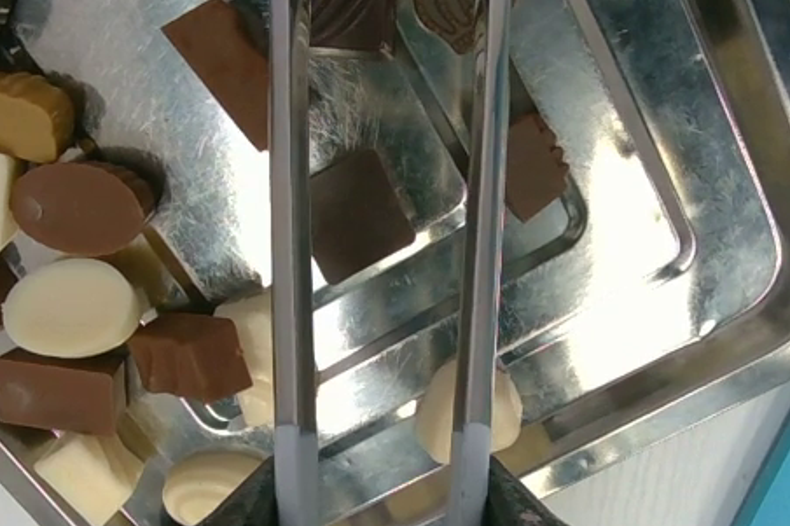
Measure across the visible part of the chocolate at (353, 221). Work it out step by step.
Real span ≈ 2.7 cm
Edges: (327, 168), (374, 262)
Span in pixels = √((374 - 327)² + (262 - 168)²) = 105 px
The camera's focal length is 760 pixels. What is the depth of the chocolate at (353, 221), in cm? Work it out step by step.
Depth = focal length · real span / span in pixels = 760 · 2.7 / 105 = 19.5 cm
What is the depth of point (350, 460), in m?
0.24
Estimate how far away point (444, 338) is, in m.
0.23
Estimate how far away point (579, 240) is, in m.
0.21
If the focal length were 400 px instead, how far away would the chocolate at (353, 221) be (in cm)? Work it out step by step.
Depth = focal length · real span / span in pixels = 400 · 2.7 / 105 = 10.3 cm
